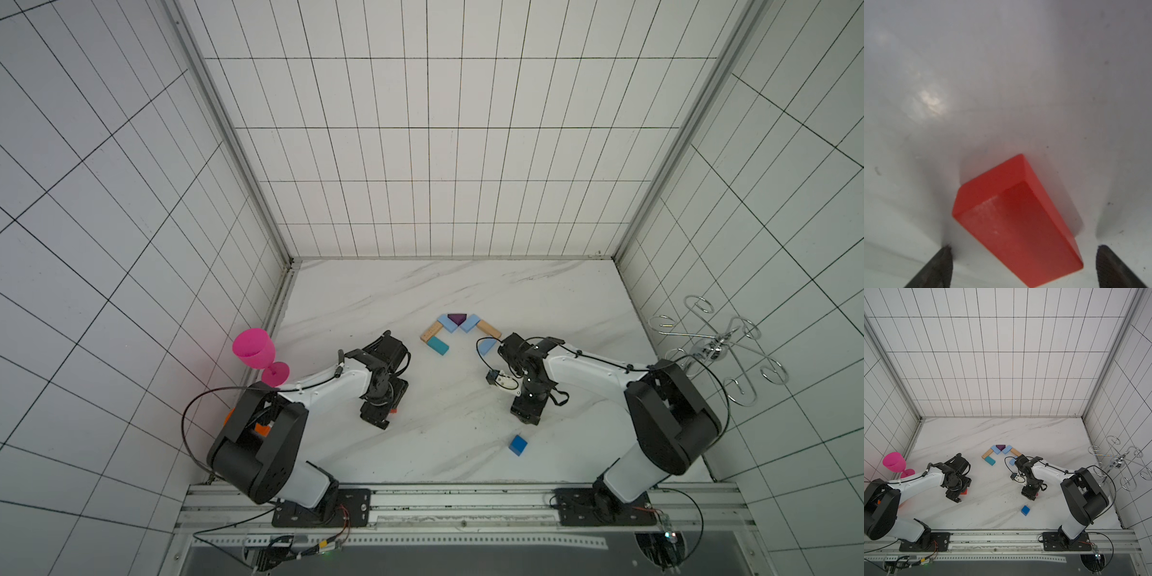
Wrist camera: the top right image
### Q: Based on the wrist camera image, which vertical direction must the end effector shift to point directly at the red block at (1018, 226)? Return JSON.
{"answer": "up"}

